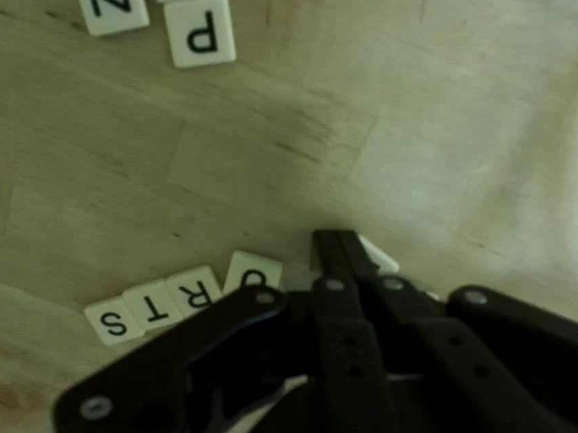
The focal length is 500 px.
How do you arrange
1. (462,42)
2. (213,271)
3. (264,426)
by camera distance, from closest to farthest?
(264,426), (462,42), (213,271)

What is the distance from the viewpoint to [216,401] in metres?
0.11

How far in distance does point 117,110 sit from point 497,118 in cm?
11.8

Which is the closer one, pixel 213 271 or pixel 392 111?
pixel 392 111

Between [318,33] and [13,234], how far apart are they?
0.13 m

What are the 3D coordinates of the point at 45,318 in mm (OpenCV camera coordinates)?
(-100, 42, 198)

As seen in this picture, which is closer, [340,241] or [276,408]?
[276,408]

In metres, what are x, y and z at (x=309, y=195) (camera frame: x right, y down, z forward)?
(0.007, -0.007, 0.170)

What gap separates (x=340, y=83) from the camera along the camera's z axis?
6.03 inches

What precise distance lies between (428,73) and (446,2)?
0.02 m

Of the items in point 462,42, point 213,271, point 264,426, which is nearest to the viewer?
point 264,426

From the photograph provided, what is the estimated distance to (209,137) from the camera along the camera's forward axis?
162mm

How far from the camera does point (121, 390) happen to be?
0.09m

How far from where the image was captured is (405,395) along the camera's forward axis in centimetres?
9.3

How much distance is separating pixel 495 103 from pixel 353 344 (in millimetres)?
95

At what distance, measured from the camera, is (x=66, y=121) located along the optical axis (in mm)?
161

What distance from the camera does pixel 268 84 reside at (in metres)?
0.15

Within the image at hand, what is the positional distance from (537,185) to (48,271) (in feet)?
0.58

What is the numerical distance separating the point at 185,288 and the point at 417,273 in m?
0.08

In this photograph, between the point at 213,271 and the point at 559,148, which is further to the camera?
the point at 213,271

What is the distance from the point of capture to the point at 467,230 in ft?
0.57

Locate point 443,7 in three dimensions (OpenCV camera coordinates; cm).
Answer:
(4.3, -5.8, 14.3)

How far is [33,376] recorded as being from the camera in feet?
0.70
